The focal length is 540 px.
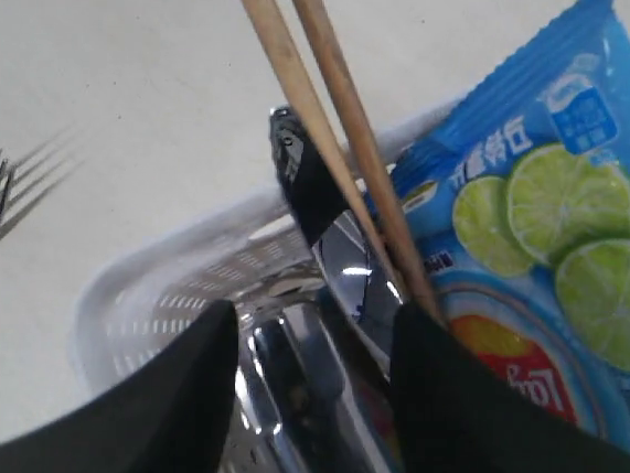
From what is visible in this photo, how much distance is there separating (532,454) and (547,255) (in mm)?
47

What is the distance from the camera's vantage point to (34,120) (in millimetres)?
225

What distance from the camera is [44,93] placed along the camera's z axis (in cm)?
22.6

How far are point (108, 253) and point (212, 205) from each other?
0.045 metres

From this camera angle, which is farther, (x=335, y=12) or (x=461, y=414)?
(x=335, y=12)

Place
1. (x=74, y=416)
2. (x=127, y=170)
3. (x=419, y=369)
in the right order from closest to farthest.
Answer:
(x=74, y=416), (x=419, y=369), (x=127, y=170)

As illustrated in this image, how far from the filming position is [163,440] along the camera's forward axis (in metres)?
0.068

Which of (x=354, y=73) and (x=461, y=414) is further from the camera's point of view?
(x=354, y=73)

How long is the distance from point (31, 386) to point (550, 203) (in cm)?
19.7

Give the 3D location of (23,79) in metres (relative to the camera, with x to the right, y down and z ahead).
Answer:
(-0.124, -0.067, 0.227)

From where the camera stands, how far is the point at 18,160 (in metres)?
0.222

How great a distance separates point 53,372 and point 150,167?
0.088m

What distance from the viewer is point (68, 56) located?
0.749 feet

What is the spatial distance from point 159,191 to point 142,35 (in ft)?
0.228

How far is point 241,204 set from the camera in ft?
0.712

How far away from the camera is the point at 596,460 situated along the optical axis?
0.215 feet

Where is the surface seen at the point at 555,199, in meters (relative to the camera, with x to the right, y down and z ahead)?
(0.044, -0.007, 0.101)

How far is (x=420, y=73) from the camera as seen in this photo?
8.95 inches

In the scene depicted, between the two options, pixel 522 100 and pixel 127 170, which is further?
pixel 127 170

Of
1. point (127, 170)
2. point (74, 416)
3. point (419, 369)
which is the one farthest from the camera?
point (127, 170)

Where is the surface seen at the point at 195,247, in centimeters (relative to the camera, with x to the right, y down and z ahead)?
(-4.8, 0.4, 21.7)

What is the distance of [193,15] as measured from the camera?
0.231 m
